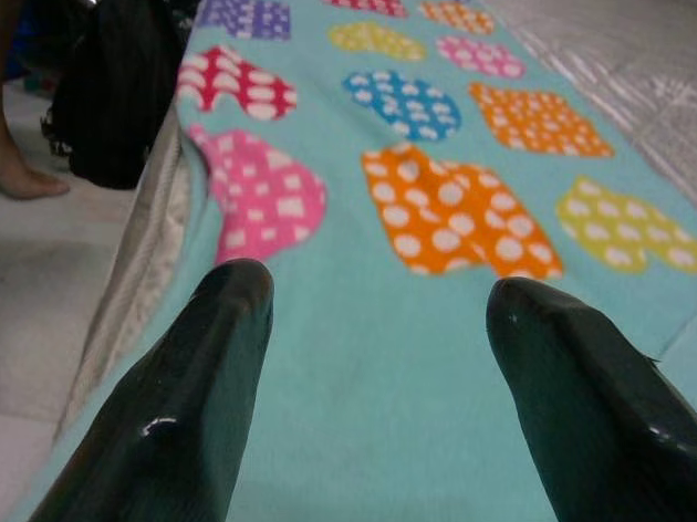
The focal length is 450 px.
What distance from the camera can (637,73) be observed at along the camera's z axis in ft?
2.425

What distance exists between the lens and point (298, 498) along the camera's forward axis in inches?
7.29

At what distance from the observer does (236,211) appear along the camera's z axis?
0.302 m

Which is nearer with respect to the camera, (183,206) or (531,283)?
(531,283)

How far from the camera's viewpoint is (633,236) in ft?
1.218

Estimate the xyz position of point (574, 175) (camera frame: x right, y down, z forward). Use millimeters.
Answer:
(217, -82, 426)

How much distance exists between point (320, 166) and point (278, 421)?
20.9 cm

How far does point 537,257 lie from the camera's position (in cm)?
32.7

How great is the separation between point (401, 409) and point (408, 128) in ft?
0.954

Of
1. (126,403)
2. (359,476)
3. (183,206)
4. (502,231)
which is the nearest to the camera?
(126,403)

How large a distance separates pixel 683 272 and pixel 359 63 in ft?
1.257

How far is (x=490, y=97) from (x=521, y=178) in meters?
0.163

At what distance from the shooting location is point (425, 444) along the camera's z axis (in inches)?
8.28

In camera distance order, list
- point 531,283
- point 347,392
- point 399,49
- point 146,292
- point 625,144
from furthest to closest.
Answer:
1. point 399,49
2. point 625,144
3. point 146,292
4. point 347,392
5. point 531,283

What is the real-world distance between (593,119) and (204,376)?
592mm

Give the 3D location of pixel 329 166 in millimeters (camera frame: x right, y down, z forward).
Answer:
(-16, -75, 356)

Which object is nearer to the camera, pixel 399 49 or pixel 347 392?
pixel 347 392

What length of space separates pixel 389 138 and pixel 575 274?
0.628ft

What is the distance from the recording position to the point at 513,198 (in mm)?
376

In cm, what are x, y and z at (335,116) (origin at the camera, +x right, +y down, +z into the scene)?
(-1.2, -13.4, 41.4)

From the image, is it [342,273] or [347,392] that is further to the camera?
[342,273]

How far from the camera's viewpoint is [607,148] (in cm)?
48.3

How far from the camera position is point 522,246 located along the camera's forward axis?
333mm
